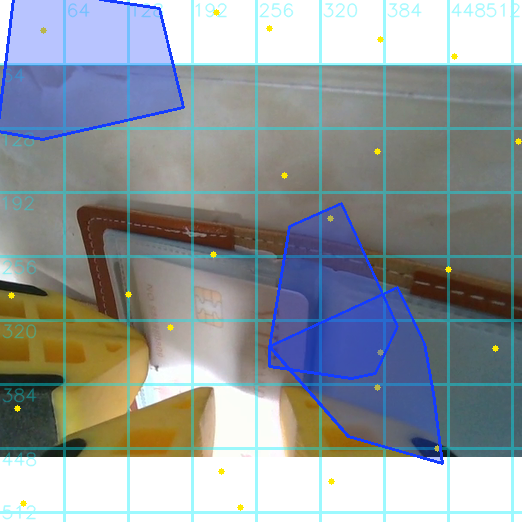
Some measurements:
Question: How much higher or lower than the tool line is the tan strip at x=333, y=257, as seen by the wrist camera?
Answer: Moving 4.2 cm up aligns it.

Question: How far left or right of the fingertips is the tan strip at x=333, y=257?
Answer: 1.9 cm to the right to line up with the tan strip at x=333, y=257.

